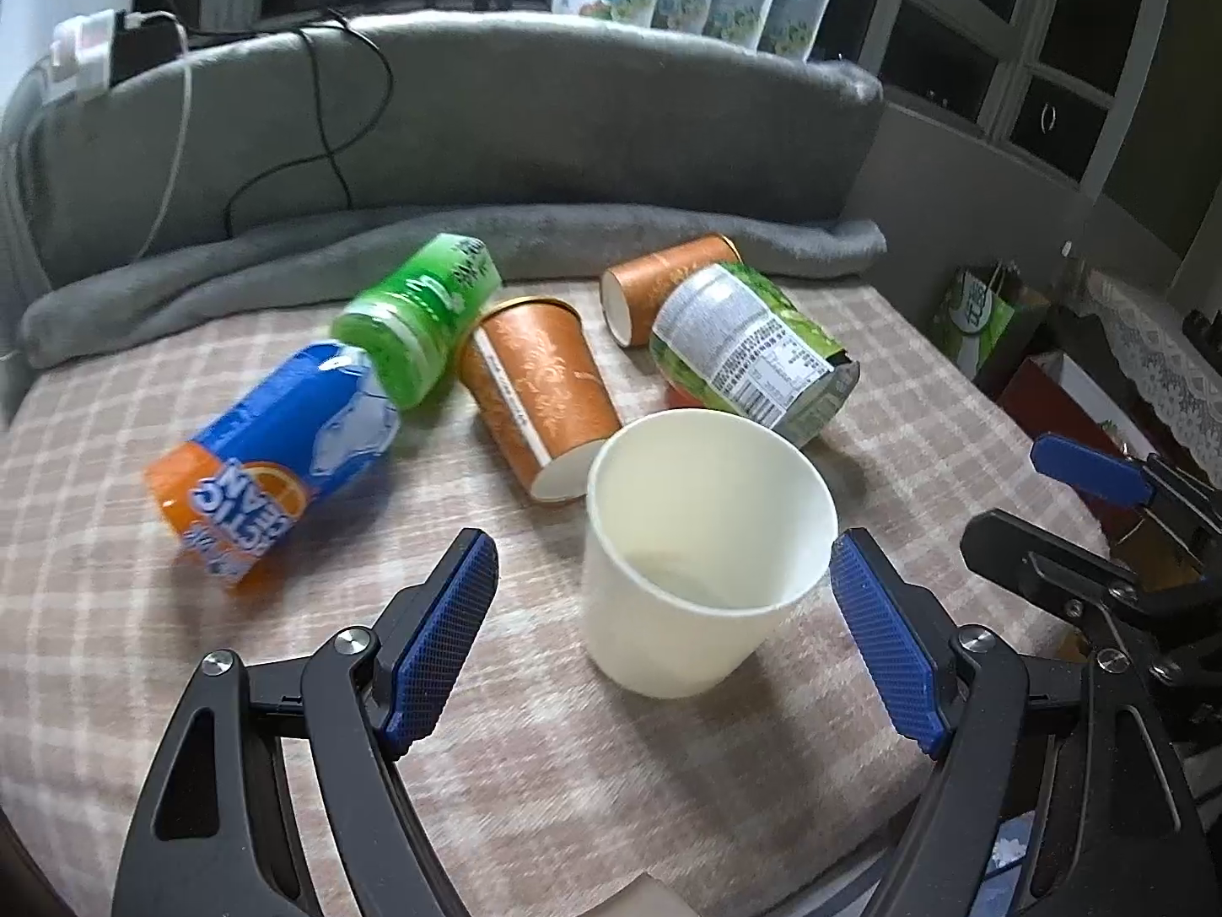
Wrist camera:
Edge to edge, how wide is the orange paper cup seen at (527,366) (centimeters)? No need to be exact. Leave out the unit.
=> 6
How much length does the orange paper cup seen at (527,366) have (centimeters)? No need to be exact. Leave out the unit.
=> 10
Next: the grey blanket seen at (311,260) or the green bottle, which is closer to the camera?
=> green bottle
